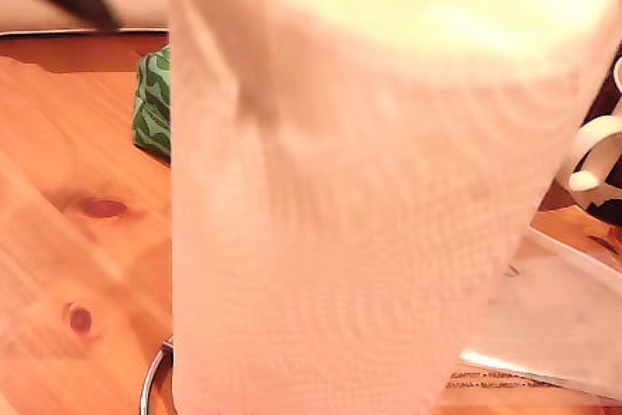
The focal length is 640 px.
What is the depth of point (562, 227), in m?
0.401
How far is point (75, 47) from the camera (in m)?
0.493
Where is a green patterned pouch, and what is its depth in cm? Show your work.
Location: (153, 89)
Edge pixels: (151, 54), (151, 151)
Size in the image = 151 − 54 = 97 px
Physical size ≈ 5.9 cm
Depth = focal length × physical size / size in the image = 640 × 5.9 / 97 = 38.9 cm
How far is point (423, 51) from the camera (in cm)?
12.4
